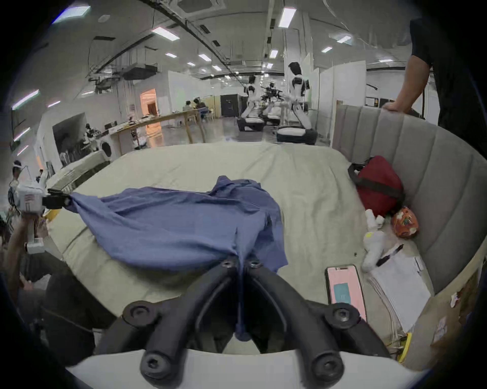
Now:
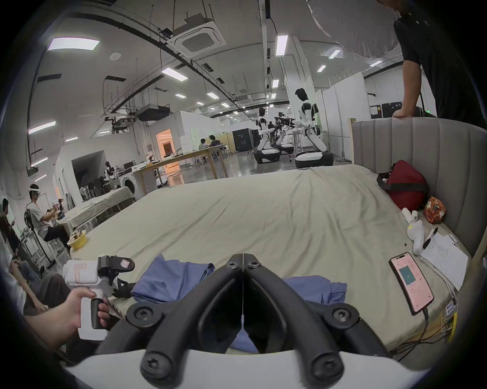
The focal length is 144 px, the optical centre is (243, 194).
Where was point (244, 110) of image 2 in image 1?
[237, 75]
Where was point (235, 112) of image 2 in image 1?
[227, 76]
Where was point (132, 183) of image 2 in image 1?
[108, 146]
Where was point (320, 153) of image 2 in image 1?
[303, 130]
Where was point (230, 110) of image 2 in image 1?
[222, 74]
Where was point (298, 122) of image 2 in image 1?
[285, 95]
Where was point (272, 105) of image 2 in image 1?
[266, 74]
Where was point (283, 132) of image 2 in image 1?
[271, 103]
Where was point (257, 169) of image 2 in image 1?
[238, 136]
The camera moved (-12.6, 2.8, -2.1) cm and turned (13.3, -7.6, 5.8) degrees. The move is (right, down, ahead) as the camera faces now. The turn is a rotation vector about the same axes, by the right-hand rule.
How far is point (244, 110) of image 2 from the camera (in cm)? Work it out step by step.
Match in image 1: (237, 75)
Lens distortion: too large to triangulate
Estimated depth ≈ 738.8 cm
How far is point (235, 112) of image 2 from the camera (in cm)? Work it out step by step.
Match in image 1: (227, 76)
Lens distortion: too large to triangulate
Estimated depth ≈ 746.3 cm
